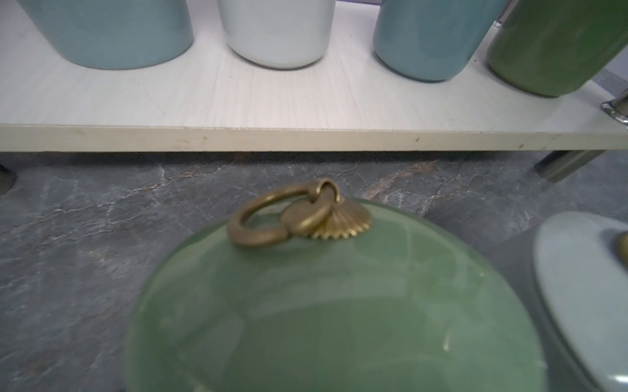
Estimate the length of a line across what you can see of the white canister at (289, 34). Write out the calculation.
True span ≈ 6.6 cm
Edge pixels: (226, 34), (330, 34)
Apparent span = 330 - 226 = 104 px
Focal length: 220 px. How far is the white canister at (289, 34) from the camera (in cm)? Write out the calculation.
Depth = focal length × true span / apparent span = 220 × 6.6 / 104 = 14.0 cm
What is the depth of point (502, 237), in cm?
17.4
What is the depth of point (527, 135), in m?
0.146
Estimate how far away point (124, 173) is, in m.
0.163
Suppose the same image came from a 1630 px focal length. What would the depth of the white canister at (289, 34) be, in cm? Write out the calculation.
Depth = focal length × true span / apparent span = 1630 × 6.6 / 104 = 103.4 cm
